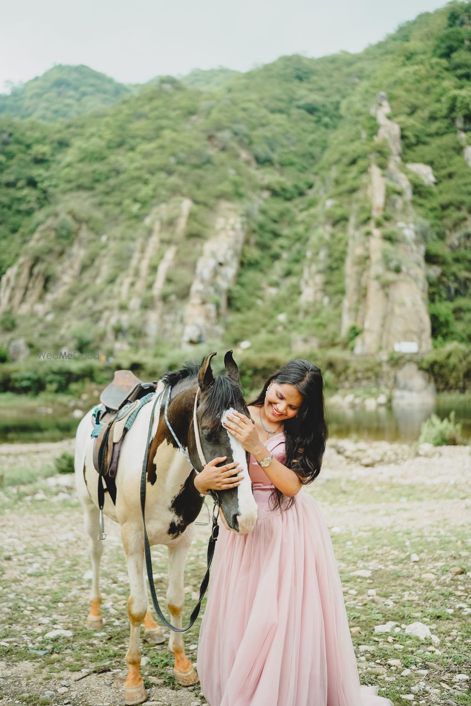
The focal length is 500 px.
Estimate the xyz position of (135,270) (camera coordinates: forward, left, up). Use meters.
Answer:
(40.22, 7.96, 6.57)

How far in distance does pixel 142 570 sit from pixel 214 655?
0.64 m

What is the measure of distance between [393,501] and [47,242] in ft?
140

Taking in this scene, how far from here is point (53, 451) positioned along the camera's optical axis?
14750 mm

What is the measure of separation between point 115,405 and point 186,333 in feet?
102

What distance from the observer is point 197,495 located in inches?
116

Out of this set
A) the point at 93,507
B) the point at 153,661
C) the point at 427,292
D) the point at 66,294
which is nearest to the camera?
the point at 153,661

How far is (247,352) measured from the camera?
32.8 meters

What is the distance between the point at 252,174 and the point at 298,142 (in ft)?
35.8

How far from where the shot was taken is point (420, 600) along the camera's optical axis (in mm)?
4062

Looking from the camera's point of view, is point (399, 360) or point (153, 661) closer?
point (153, 661)

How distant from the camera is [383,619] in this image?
379cm

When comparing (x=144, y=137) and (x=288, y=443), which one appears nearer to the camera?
(x=288, y=443)

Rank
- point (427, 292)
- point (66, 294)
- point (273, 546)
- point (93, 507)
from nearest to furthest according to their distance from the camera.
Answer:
point (273, 546) → point (93, 507) → point (427, 292) → point (66, 294)

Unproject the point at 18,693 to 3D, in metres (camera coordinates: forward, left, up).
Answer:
(2.88, 1.24, -1.95)

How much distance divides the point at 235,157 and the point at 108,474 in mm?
50259

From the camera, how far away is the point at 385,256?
33.1 m

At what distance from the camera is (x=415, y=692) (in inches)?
110

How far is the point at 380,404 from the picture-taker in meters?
26.3

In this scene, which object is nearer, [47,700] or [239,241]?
[47,700]

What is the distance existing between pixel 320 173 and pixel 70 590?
48.4 meters

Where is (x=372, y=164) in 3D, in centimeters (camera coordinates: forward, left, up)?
(3869, -1052, 1446)

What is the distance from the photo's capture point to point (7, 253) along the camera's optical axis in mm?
46156
